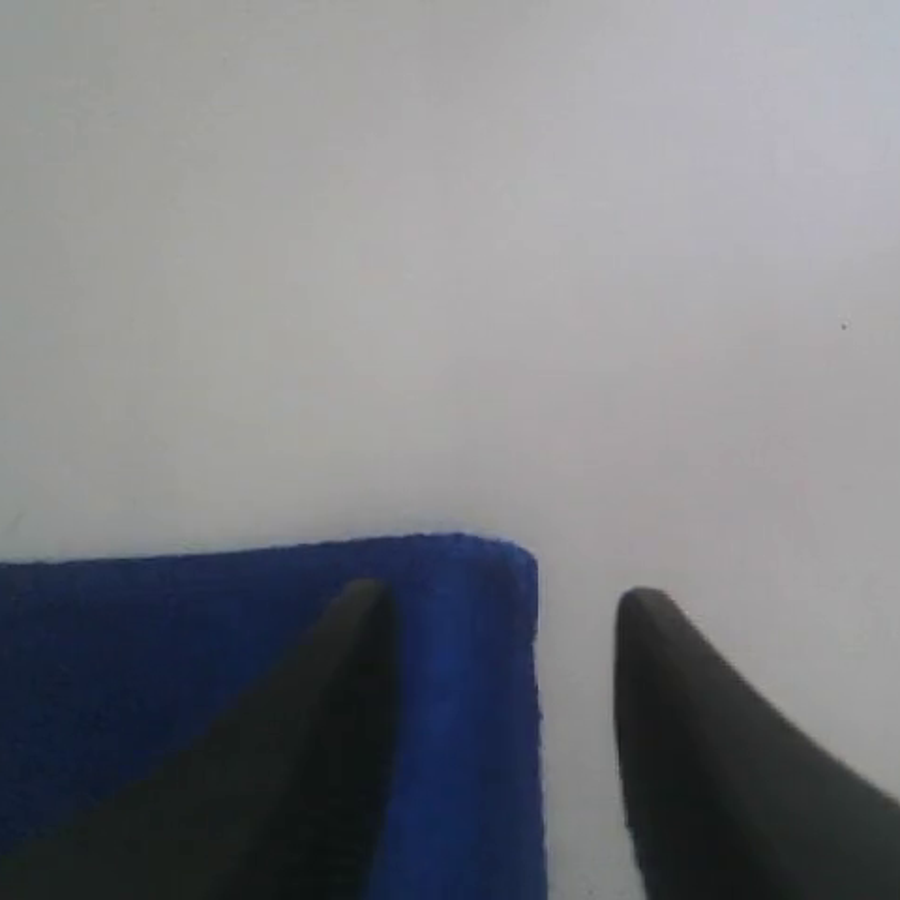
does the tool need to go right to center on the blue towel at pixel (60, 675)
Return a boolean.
False
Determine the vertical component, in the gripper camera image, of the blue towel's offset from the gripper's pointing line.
Down: 1.9 cm
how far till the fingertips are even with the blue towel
2.3 cm
